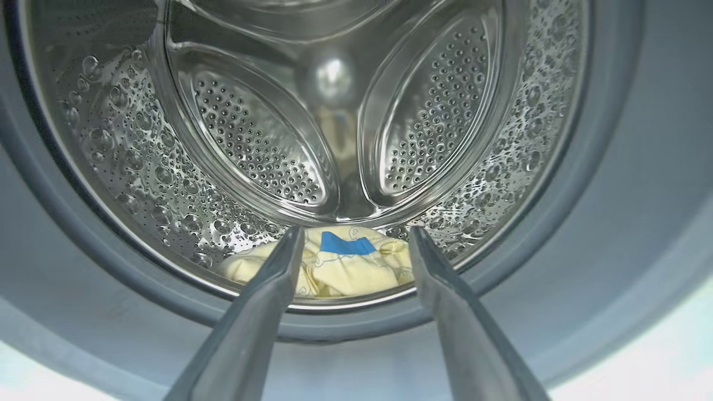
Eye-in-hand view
Find the depth of the surface at (x=364, y=330). Answer: 19.2 centimetres
What's the distance between the surface at (x=62, y=317) and the surface at (x=141, y=295)? Answer: 4.5 centimetres
How much deeper does the surface at (x=141, y=295) sit in the image than the surface at (x=62, y=317)? Answer: 4.3 centimetres
